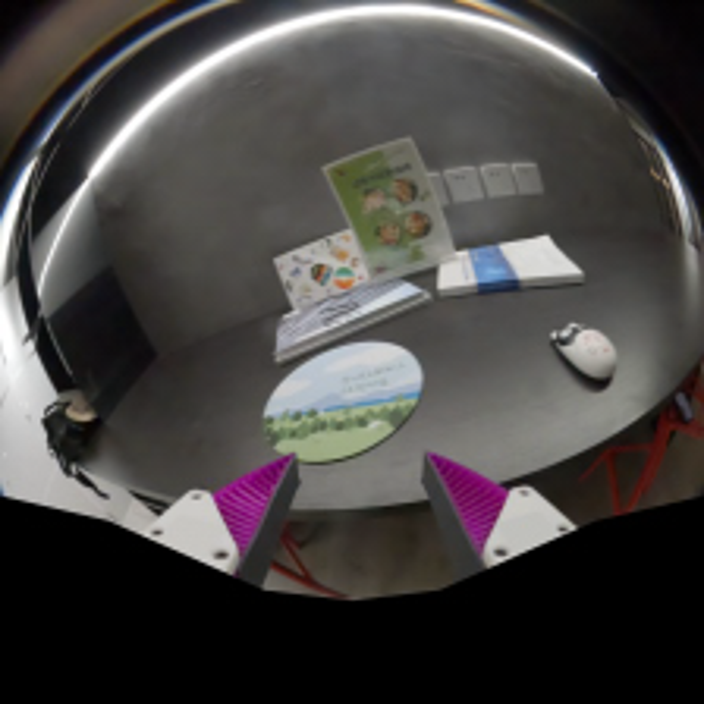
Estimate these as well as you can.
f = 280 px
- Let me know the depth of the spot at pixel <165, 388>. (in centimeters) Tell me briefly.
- 62.2 centimeters, roughly.
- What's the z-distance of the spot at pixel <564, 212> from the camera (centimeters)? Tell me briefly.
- Approximately 53.4 centimeters.
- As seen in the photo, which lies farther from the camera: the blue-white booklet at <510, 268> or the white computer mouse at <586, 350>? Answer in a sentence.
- The blue-white booklet is deeper.
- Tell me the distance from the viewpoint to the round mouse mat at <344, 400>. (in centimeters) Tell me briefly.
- 33.5 centimeters, roughly.
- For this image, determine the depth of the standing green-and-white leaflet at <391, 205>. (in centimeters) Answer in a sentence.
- It's roughly 54.9 centimeters from the lens.
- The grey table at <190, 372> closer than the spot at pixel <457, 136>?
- no
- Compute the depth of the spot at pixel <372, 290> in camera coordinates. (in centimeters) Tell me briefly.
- Depth: 61.0 centimeters.
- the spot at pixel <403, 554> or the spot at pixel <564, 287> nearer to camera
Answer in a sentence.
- It's the spot at pixel <564, 287>.
